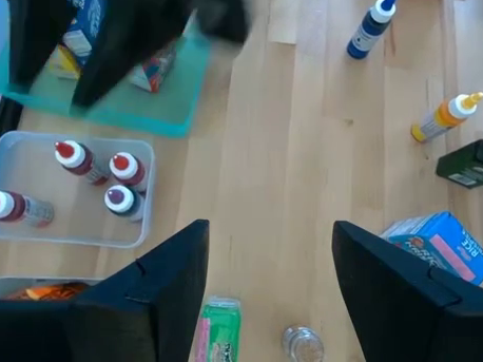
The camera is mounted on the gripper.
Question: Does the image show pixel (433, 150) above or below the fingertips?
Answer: In the image, pixel (433, 150) is above the fingertips.

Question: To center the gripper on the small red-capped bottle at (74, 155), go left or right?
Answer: I'd say left.

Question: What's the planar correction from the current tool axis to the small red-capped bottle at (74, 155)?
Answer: Move 0.190 m left and 0.051 m down.

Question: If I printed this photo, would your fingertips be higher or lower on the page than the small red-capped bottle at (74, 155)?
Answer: In the photo, the fingertips appear lower than the small red-capped bottle at (74, 155).

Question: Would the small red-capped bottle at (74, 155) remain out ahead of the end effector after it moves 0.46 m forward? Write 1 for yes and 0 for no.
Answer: 0

